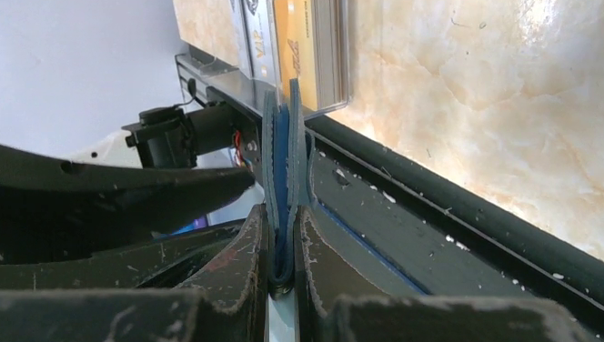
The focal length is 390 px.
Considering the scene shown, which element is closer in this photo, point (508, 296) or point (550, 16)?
point (550, 16)

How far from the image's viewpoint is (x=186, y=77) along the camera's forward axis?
761mm

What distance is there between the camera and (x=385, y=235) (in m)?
0.322

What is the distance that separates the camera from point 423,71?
0.233m

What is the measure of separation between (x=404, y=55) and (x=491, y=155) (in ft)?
0.264

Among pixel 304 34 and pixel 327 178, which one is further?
pixel 327 178

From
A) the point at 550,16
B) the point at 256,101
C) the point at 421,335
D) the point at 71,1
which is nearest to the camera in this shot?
the point at 421,335

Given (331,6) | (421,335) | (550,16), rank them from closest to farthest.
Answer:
(421,335)
(550,16)
(331,6)

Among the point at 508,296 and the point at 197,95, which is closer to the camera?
the point at 508,296

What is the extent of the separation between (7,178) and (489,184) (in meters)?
0.222

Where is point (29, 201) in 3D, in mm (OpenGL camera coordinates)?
(-100, -11, -142)

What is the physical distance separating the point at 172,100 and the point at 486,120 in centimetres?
72.5

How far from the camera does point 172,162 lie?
49.8cm

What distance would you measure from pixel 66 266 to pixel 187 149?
399mm

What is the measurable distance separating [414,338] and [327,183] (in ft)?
1.155

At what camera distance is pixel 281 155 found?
0.440 ft

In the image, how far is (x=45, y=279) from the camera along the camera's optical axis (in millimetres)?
123

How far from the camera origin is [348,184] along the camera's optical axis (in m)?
0.350

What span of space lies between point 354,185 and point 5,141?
0.682 meters

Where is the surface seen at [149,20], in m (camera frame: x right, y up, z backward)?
(-0.290, 0.287, -0.731)

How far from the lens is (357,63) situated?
11.23 inches

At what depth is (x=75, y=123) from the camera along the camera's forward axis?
74.0 centimetres

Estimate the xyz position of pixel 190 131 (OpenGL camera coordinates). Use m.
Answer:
(-0.148, 0.053, -0.519)
